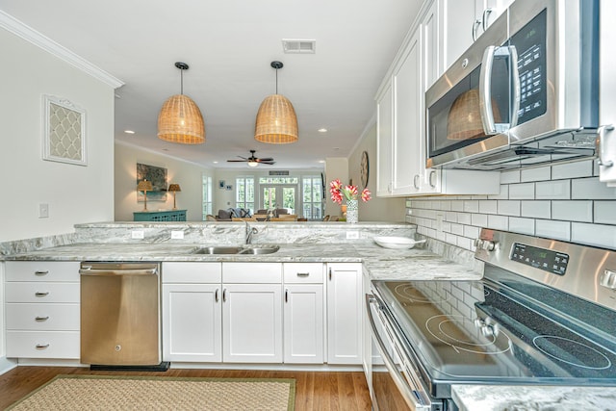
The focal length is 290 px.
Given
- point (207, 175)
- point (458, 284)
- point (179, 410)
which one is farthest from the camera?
point (207, 175)

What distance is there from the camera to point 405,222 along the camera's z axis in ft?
9.02

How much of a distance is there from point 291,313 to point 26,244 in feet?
6.64

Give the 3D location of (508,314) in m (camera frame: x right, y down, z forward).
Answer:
(0.71, 0.38, 1.01)

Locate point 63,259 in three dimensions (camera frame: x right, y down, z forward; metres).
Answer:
(-1.70, 0.38, 2.00)

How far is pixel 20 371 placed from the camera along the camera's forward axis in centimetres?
204

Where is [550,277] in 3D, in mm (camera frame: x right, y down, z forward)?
(863, 257, 1026)

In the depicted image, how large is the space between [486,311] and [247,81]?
8.96 ft

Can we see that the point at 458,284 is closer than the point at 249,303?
Yes

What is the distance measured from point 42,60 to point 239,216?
8.41m

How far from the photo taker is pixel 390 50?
2273mm

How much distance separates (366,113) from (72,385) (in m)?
3.95

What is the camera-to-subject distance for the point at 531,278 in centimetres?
111

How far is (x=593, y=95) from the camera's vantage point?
596 millimetres

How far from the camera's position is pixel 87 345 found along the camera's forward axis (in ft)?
6.63

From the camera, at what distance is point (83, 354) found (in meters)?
2.03

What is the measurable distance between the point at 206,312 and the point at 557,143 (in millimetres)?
2060

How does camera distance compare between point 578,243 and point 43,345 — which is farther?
point 43,345

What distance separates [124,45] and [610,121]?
2.82 m

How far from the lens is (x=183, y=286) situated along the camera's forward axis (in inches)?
79.0

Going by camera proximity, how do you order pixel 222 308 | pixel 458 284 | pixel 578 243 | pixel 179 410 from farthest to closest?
pixel 222 308
pixel 179 410
pixel 458 284
pixel 578 243

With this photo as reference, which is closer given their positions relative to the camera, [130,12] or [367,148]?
[130,12]

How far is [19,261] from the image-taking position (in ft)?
6.59
